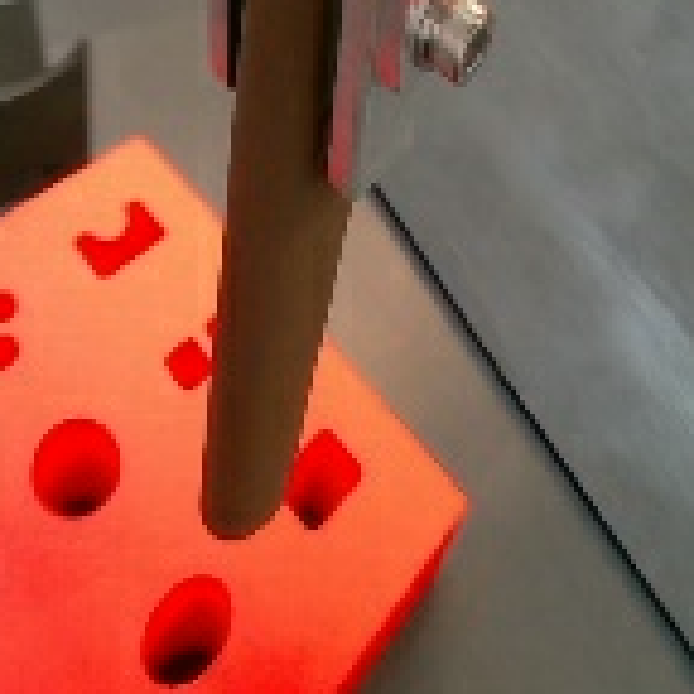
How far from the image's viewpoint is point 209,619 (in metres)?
0.304

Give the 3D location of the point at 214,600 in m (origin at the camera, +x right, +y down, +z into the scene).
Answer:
(-0.052, 0.074, 0.298)

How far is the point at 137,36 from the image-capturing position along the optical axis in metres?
0.530

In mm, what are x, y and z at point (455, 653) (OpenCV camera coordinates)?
(47, 102, 356)

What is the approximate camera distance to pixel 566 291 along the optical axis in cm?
43.3

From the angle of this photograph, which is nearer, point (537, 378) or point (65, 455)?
point (65, 455)

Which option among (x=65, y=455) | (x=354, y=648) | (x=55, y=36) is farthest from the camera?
(x=55, y=36)

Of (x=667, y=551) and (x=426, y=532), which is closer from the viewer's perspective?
(x=426, y=532)

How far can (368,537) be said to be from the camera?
317 mm

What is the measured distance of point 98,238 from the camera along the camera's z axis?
0.361m

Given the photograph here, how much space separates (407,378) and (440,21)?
32.7 cm

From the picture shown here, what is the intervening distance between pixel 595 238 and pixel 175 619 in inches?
10.81

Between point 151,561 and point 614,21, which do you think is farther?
point 614,21

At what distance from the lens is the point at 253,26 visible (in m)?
0.123

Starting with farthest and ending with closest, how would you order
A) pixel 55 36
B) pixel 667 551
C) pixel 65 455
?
pixel 55 36 → pixel 667 551 → pixel 65 455

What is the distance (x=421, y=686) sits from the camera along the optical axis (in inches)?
13.56

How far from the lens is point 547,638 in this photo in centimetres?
37.1

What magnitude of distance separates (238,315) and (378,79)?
0.221ft

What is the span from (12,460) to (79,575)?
48mm

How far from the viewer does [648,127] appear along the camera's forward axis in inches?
17.06

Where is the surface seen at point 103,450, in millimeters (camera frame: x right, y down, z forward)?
(-104, 33, 319)

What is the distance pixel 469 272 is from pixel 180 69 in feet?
0.759

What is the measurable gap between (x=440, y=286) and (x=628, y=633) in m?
0.172
